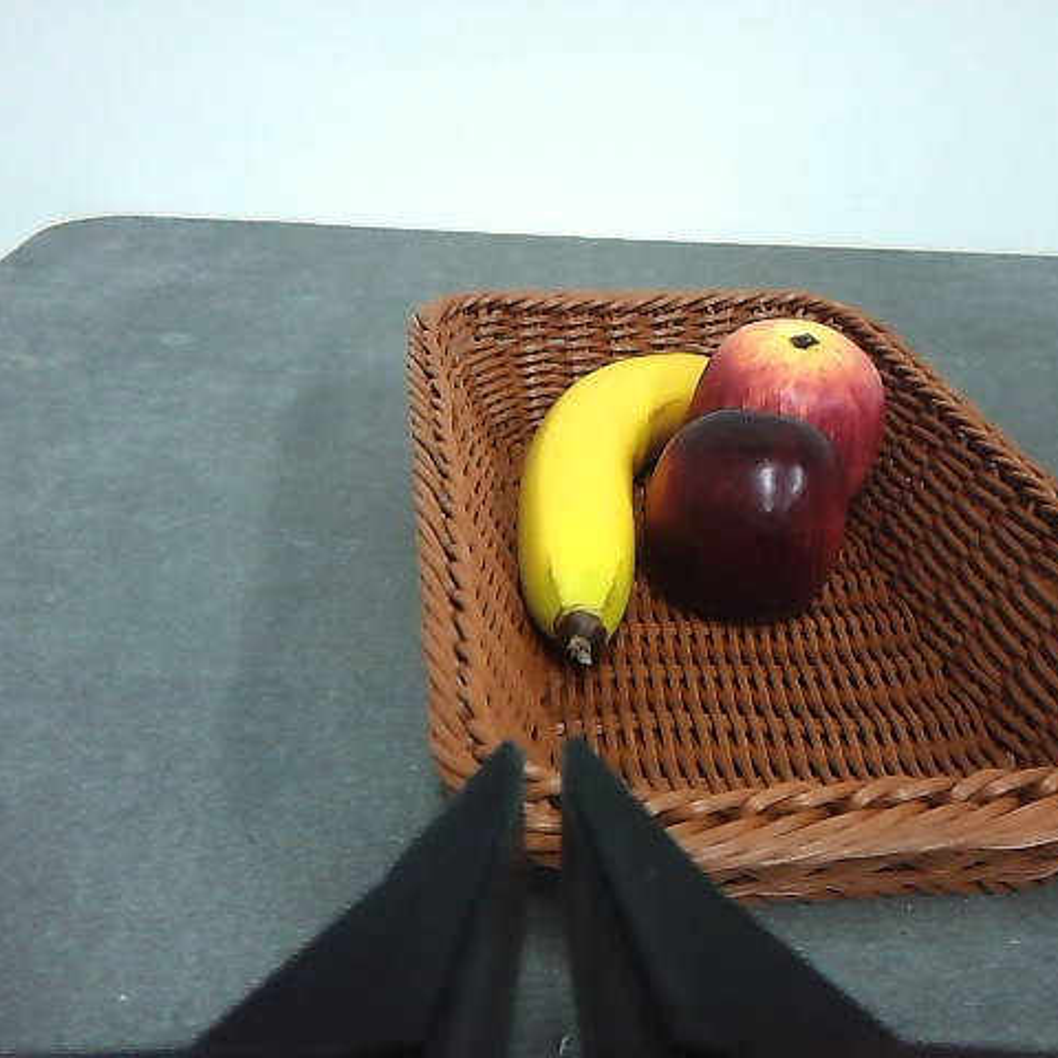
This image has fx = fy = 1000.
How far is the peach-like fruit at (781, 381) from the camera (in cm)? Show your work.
True size ~ 6.4 cm
Edge pixels: (719, 347), (881, 437)
Size in pixels = sqrt((881 - 719)**2 + (437 - 347)**2) = 185 px
Distance from the camera = focal length * true size / size in pixels = 1000 * 6.4 / 185 = 34.6 cm
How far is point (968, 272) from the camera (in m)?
0.685
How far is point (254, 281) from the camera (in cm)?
59.1
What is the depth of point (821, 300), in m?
0.432
